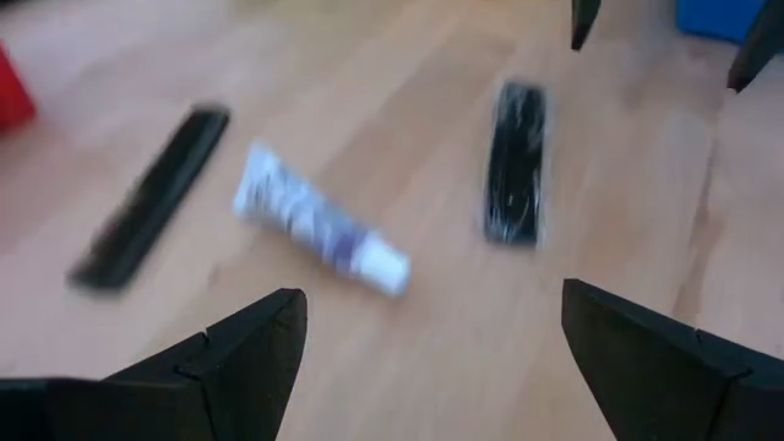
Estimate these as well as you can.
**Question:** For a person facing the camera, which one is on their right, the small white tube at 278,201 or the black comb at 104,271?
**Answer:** the black comb

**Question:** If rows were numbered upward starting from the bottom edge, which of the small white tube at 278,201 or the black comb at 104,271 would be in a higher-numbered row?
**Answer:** the small white tube

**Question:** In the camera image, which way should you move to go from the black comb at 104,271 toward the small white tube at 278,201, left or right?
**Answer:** right

